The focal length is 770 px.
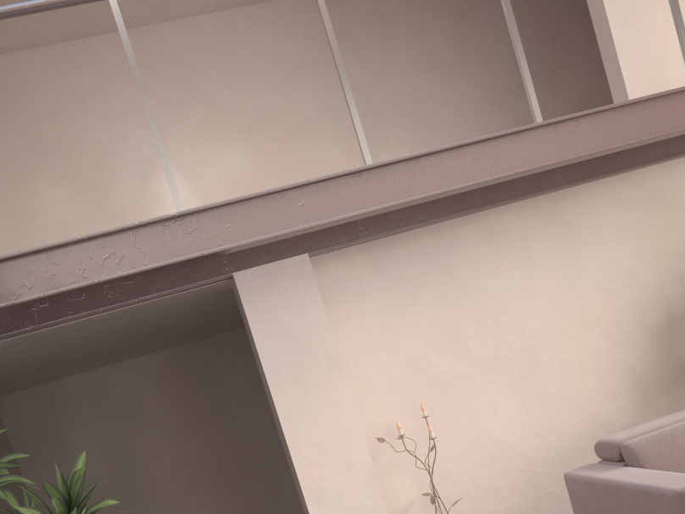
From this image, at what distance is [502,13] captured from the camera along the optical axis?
6.79 meters

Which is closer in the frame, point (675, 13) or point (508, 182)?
point (675, 13)

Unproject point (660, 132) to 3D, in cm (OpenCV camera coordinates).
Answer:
(158, -61, 394)

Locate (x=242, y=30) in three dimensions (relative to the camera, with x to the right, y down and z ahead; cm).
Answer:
(-73, -164, 643)

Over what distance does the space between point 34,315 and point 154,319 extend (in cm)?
84

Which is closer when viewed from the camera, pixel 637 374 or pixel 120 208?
pixel 637 374

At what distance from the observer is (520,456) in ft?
13.9

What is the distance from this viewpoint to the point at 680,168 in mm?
4724

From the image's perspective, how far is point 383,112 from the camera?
6.47 m

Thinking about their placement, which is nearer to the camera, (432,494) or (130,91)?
(432,494)

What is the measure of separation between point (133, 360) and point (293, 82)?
252 centimetres

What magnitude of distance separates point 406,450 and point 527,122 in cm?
360

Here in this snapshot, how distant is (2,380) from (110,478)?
1.31m

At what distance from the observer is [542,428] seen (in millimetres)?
4282

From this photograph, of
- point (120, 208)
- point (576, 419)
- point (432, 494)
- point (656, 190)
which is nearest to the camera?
point (432, 494)

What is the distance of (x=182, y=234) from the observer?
3495mm

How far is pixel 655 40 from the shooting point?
496 cm

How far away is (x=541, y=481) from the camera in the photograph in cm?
422

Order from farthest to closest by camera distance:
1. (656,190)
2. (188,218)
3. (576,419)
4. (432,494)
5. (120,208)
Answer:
(120,208) → (656,190) → (576,419) → (432,494) → (188,218)

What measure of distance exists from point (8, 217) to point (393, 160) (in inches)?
135

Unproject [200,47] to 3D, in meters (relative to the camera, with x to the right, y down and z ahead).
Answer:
(-1.04, -1.50, 6.35)

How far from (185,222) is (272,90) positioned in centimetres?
306

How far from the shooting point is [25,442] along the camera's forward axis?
6.11 metres
